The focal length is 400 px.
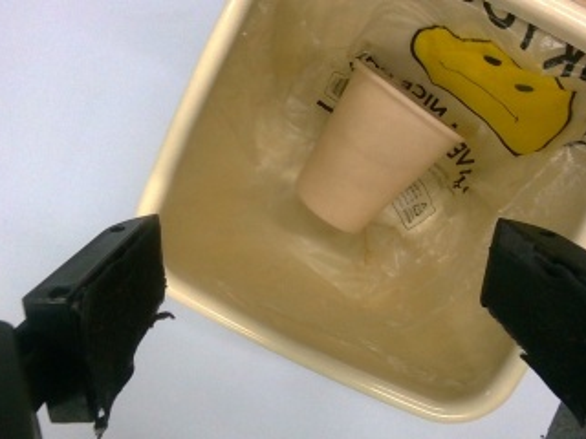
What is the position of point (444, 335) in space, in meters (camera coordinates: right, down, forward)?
(0.071, 0.055, 0.190)

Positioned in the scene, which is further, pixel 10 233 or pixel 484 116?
pixel 10 233

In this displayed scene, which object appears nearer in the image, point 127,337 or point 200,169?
point 127,337

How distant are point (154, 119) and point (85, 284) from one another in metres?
0.251

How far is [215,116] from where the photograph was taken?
165mm

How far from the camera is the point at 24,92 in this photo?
290 mm

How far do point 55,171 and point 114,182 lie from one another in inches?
1.80

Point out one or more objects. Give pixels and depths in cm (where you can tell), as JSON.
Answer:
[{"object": "paper cup", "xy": [372, 152], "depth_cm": 21.4}, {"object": "clear plastic liner", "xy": [528, 101]}, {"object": "bin", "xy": [189, 165], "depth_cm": 16.0}]

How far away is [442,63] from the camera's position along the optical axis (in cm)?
20.4

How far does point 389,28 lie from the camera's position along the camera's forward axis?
0.649ft

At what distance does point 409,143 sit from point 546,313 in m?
0.144

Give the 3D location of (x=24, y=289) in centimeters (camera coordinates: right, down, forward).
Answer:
(-20.5, 5.4, 29.7)

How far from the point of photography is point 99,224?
0.294 metres

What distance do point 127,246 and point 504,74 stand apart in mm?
188

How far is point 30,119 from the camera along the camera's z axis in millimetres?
291

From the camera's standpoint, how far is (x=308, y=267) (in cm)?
28.2

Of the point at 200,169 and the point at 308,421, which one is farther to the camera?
the point at 308,421

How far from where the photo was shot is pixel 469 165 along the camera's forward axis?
0.833 ft
